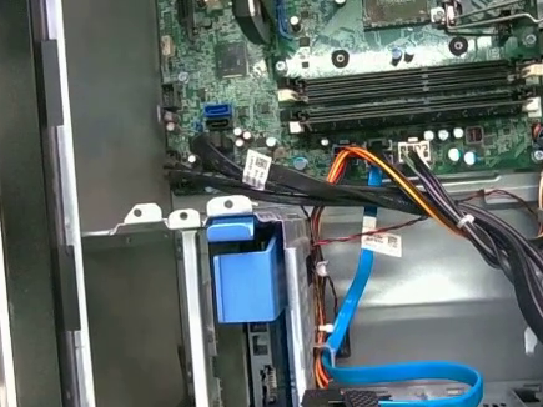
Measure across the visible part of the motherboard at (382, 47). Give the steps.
Actual size ~ 24.5 cm
Endpoints: (161, 47), (542, 47)
Size in the image = 542 - 161 = 381 px
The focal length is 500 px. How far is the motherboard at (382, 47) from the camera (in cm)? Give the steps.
Distance = focal length * actual size / size in the image = 500 * 24.5 / 381 = 32.2 cm
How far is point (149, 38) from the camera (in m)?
0.317
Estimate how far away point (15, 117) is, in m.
0.178
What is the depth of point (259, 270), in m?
0.187
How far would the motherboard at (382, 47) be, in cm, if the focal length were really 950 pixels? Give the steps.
Distance = focal length * actual size / size in the image = 950 * 24.5 / 381 = 61.1 cm
